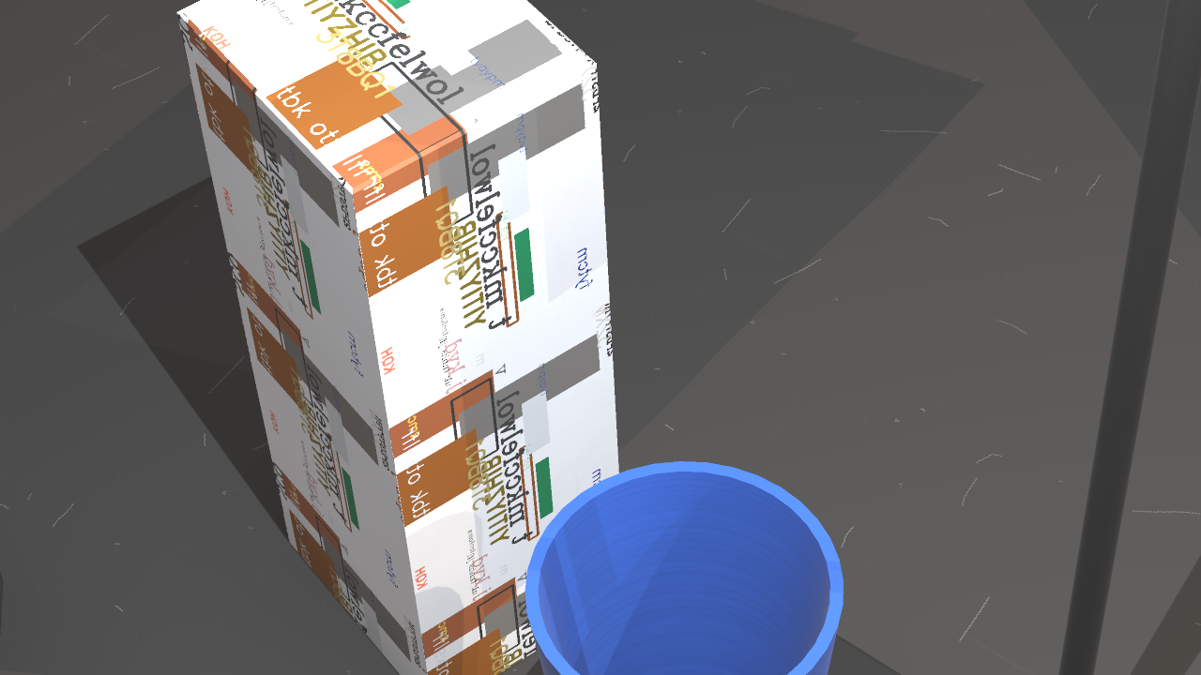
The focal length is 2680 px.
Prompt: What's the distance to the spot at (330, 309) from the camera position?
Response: I'd estimate 61.8 cm.

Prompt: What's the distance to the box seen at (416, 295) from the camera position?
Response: I'd estimate 60.1 cm.

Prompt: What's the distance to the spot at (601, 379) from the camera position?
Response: I'd estimate 66.8 cm.

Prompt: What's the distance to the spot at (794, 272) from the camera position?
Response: I'd estimate 81.9 cm.

